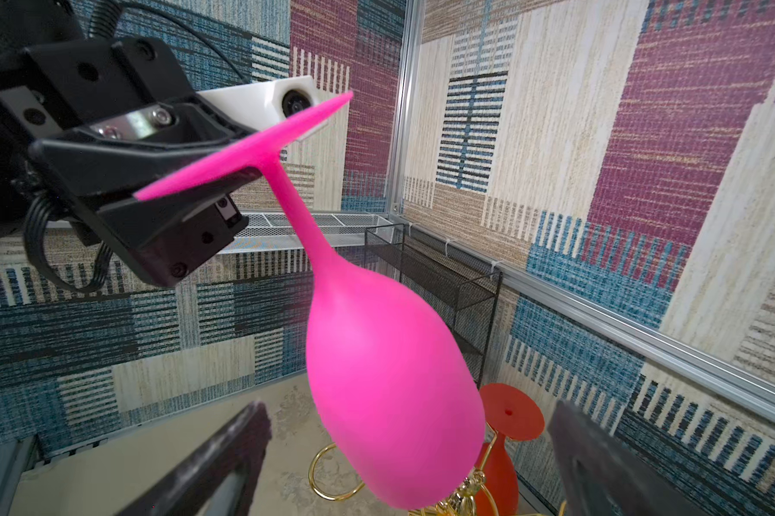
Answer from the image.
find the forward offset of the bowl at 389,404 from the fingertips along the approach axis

1.8 centimeters.

